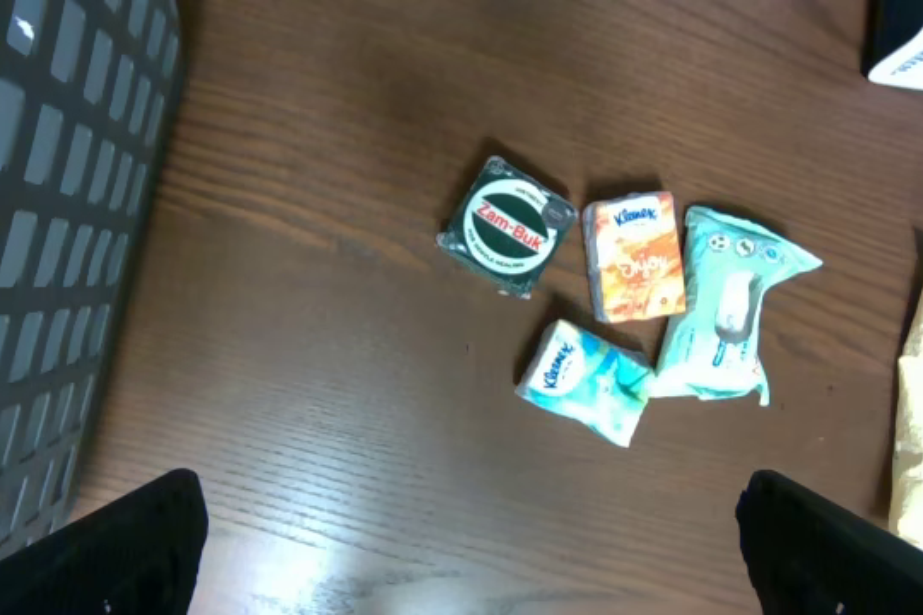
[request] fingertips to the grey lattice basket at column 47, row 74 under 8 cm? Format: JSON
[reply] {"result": false}
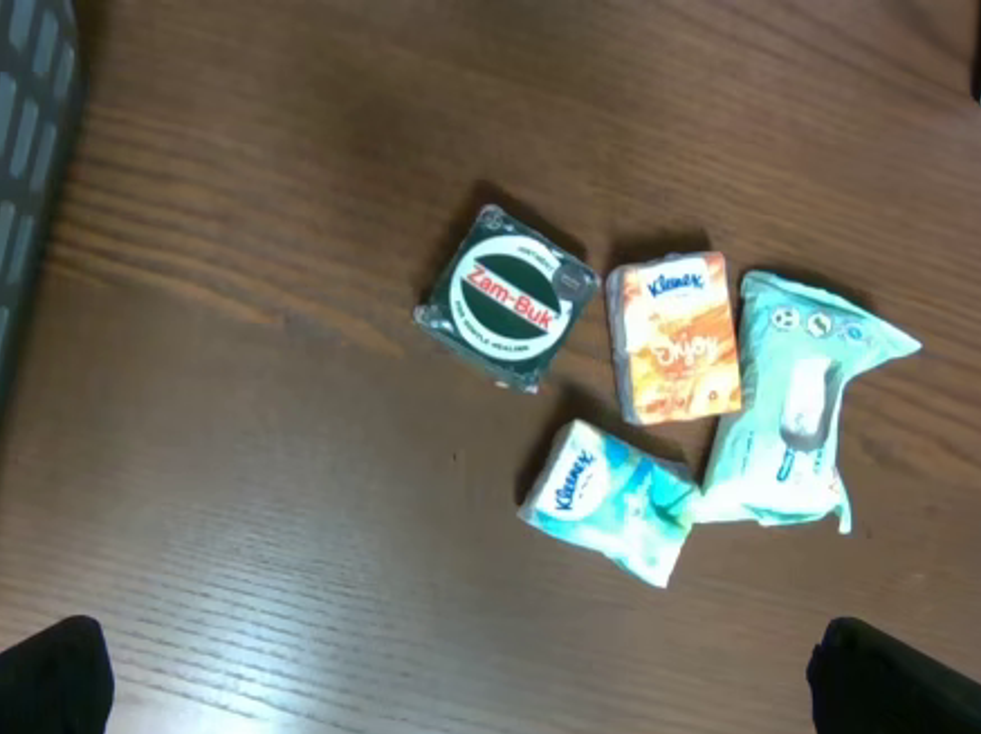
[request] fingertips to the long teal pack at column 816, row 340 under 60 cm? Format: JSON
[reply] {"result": true}
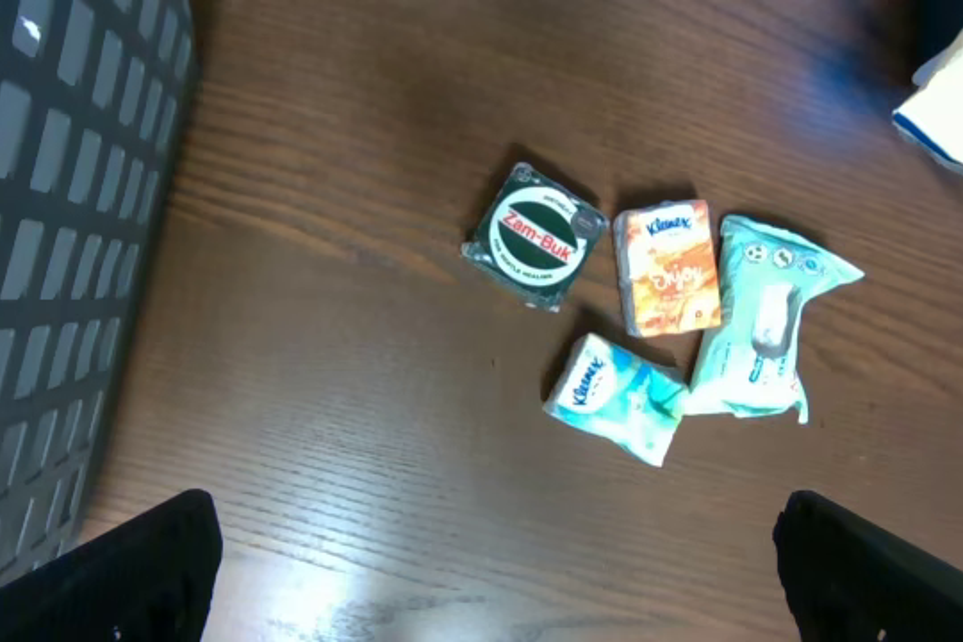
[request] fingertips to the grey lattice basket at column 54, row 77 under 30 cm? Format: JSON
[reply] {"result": true}
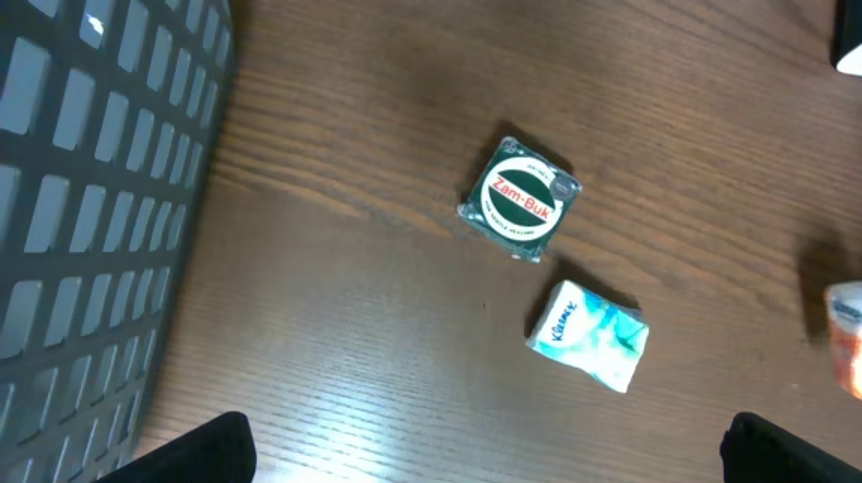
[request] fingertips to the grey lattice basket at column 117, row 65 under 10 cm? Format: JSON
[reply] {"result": false}
